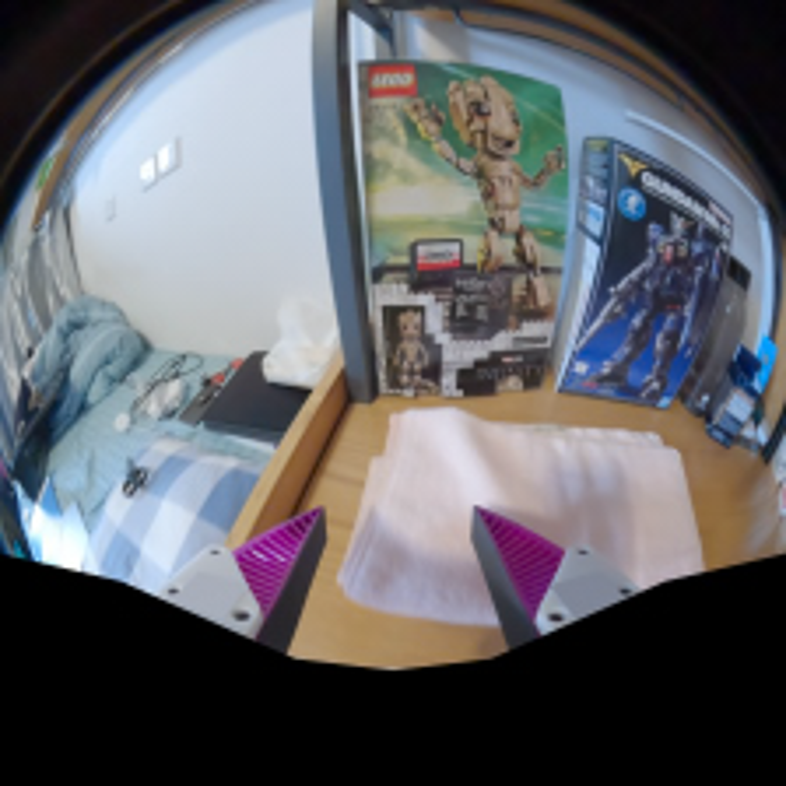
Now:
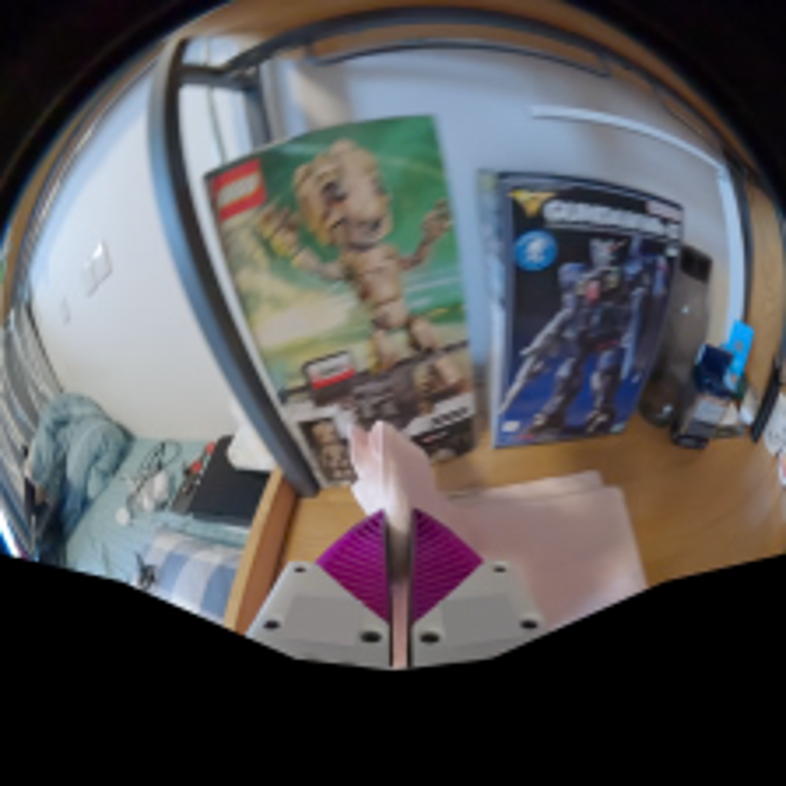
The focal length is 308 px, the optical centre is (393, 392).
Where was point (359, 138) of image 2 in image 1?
[501, 81]
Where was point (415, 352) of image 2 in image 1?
[519, 262]
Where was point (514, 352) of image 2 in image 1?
[601, 289]
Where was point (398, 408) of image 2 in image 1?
[489, 316]
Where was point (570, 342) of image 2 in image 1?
[646, 293]
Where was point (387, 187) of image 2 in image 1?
[520, 121]
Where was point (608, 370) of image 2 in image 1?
[670, 334]
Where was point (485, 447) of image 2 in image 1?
[550, 388]
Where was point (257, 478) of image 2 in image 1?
[292, 392]
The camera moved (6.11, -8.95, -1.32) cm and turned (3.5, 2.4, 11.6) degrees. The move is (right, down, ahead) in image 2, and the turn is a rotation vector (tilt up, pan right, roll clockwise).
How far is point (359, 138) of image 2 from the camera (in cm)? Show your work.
In image 1: (501, 81)
Lens distortion: too large to triangulate
Estimated depth ≈ 17.0 cm
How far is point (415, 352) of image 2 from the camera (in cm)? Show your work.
In image 1: (519, 262)
Lens distortion: too large to triangulate
Estimated depth ≈ 27.8 cm
